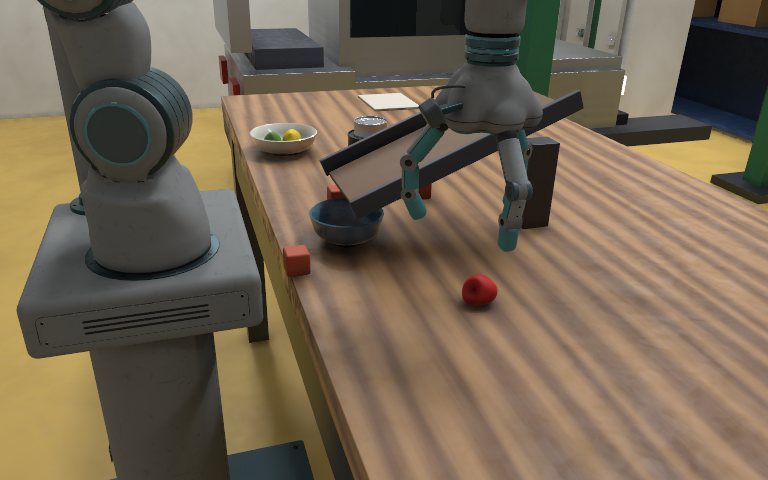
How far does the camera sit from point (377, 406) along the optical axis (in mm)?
668

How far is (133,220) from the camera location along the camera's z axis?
765mm

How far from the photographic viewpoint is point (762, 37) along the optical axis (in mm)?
4838

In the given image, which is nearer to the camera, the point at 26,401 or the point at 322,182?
the point at 322,182

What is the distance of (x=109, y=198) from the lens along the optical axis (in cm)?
76.2

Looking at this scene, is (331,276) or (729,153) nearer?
(331,276)

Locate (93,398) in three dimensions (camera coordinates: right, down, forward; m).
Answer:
(-0.892, 0.487, 1.944)

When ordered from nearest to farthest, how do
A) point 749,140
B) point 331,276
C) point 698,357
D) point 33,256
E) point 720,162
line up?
point 698,357 → point 331,276 → point 33,256 → point 720,162 → point 749,140

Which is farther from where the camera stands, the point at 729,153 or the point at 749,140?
the point at 749,140

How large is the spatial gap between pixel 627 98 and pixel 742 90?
1.109 metres

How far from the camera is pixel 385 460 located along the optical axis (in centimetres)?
60.0

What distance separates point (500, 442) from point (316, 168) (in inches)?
33.17

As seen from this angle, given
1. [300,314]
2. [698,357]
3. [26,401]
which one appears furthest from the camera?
[26,401]

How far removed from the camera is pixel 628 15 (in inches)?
177.67

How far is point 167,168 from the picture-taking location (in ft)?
2.664

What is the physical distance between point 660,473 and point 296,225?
68.0 centimetres

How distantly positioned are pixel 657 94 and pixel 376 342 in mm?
4694

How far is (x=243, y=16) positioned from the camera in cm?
262.5

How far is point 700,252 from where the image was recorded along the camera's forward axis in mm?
1018

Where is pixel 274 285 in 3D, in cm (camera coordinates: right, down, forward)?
(-22.6, 9.4, 130.5)

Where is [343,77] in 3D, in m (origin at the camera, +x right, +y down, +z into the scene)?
(-0.182, -0.729, 2.841)

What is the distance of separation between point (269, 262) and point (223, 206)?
1.162 ft

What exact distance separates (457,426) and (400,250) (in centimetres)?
40.1
